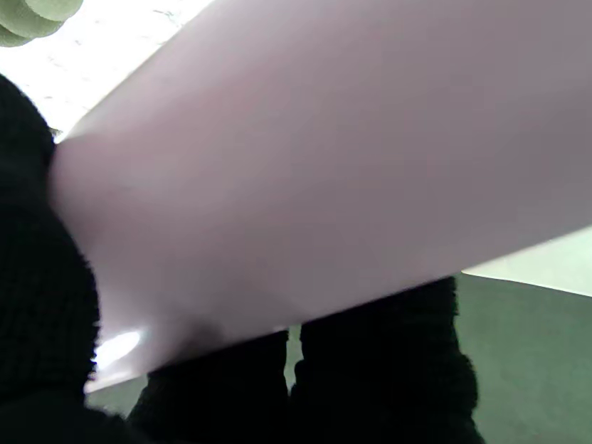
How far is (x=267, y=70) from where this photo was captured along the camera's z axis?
6.7 cm

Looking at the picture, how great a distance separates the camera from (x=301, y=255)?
0.077m

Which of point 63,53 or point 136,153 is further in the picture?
point 63,53

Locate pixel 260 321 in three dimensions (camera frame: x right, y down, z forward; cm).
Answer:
(-0.8, 2.3, 8.8)

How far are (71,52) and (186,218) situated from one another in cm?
41.8

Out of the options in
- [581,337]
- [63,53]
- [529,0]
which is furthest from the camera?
[581,337]

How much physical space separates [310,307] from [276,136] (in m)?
0.039

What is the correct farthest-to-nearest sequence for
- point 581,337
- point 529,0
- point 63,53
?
point 581,337
point 63,53
point 529,0

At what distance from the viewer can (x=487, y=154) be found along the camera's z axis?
6.7 centimetres

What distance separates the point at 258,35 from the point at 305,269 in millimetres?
43

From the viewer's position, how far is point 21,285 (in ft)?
0.165

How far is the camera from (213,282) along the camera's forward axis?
80 millimetres

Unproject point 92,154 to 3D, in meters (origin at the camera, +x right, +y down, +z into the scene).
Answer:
(-0.042, -0.014, 0.076)

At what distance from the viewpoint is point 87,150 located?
0.077m

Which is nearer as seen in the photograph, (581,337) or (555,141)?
(555,141)

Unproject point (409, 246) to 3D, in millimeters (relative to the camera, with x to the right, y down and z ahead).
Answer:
(21, 5, 77)

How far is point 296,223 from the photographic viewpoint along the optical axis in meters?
0.073

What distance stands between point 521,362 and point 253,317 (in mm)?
550

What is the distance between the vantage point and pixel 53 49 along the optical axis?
38.2 centimetres

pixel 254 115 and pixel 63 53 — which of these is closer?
pixel 254 115

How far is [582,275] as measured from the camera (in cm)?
50.7

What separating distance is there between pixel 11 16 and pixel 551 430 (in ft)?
2.188
